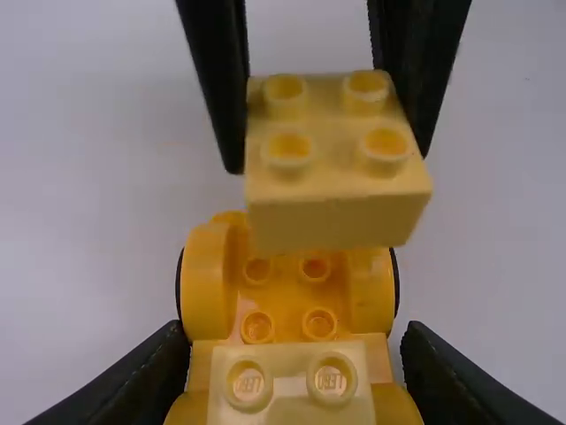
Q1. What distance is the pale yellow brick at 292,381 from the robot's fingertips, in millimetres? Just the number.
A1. 24

